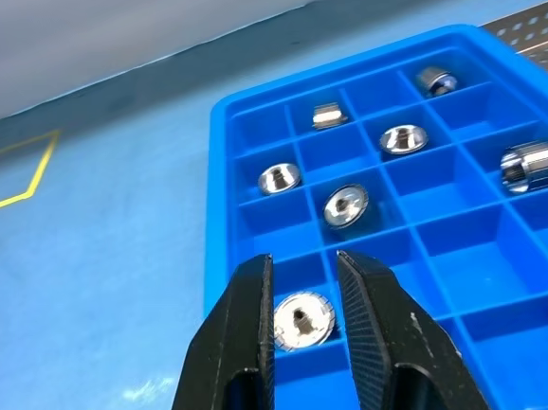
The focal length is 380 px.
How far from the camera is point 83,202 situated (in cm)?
36.5

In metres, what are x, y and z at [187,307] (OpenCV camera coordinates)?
(-0.058, 0.069, 0.251)

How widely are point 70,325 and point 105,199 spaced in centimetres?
13.1

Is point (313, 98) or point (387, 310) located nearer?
point (387, 310)

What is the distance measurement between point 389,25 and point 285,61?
12.8 centimetres

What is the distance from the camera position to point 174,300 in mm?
258

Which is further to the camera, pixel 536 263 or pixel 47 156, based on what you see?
pixel 47 156

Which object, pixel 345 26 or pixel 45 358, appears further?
pixel 345 26

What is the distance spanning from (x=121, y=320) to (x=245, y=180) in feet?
0.44

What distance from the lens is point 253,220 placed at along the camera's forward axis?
10.09 inches

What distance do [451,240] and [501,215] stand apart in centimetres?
2.8

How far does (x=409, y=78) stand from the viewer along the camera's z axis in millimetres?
312

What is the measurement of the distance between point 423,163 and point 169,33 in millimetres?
458

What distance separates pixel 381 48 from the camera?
308 millimetres

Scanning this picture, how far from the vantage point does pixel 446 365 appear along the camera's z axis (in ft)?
0.20

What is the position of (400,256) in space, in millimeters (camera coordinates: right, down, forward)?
(73, 30, 216)

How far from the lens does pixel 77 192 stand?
37.8 centimetres

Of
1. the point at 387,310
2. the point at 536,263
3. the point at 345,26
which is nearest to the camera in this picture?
the point at 387,310

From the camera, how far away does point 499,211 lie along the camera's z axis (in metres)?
0.20

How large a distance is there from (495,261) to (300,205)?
0.12m

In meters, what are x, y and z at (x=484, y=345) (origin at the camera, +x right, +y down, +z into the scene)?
(0.102, 0.068, 0.181)

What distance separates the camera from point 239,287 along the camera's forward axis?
0.08 metres

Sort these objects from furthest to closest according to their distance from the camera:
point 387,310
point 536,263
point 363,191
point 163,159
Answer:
point 163,159
point 363,191
point 536,263
point 387,310
